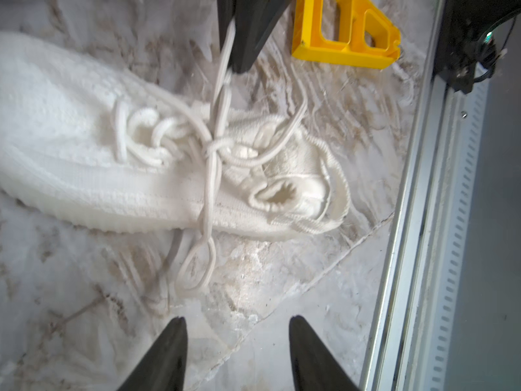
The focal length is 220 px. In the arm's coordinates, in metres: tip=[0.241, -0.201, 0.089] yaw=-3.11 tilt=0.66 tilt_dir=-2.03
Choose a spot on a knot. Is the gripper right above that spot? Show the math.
Knot: at (214, 146)
Going straight down, the gripper lands at: (203, 284)
Offset right in the picture ~ -0.010 m, ignoring height (the point only appears right of the landing spot because of the viewpoint)
Offset up in the picture ~ 0.078 m
Picture right, in the arm's axes = (cos(yaw), sin(yaw)) = (cos(-3.11), sin(-3.11)) = (-1.000, -0.032)
Picture up, in the arm's axes = (-sin(yaw), cos(yaw)) = (0.032, -1.000)
Move = offset right * picture right + offset up * picture up = -0.010 * (-1.000, -0.032) + 0.078 * (0.032, -1.000) = (0.012, -0.078) m
Goal = tip + move = (0.241, -0.201) + (0.012, -0.078) = (0.253, -0.279) m
Length of the move = sqrt(0.012**2 + (-0.078)**2) = 0.079 m
Lined up (within 0.02 m)? 0.079 >= 0.02, so no
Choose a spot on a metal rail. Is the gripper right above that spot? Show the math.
Metal rail: at (420, 202)
Going straight down, the gripper lands at: (203, 284)
Offset right in the picture ~ 0.267 m
Offset up in the picture ~ 0.070 m
Picture right, in the arm's axes = (cos(yaw), sin(yaw)) = (cos(-3.11), sin(-3.11)) = (-1.000, -0.032)
Picture up, in the arm's axes = (-sin(yaw), cos(yaw)) = (0.032, -1.000)
Move = offset right * picture right + offset up * picture up = 0.267 * (-1.000, -0.032) + 0.070 * (0.032, -1.000) = (-0.265, -0.079) m
Goal = tip + move = (0.241, -0.201) + (-0.265, -0.079) = (-0.024, -0.280) m
Length of the move = sqrt((-0.265)**2 + (-0.079)**2) = 0.277 m
Lined up (within 0.02 m)? 0.277 >= 0.02, so no
